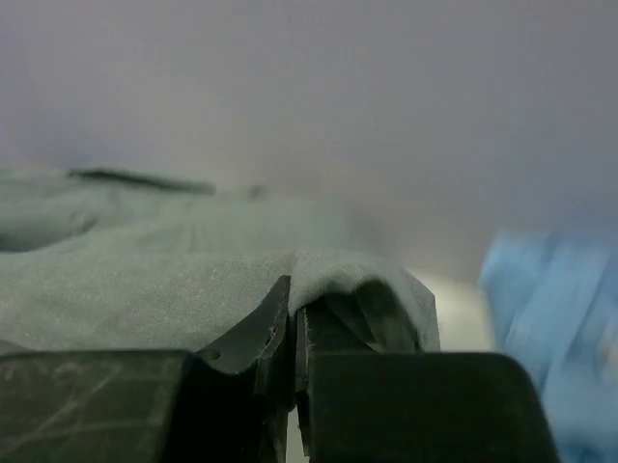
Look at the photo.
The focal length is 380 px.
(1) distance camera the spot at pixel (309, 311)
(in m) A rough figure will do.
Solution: The depth is 0.10m.
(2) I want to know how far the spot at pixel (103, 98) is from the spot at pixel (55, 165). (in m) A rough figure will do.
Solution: That's roughly 0.25m.
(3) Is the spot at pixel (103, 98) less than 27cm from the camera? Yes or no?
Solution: no
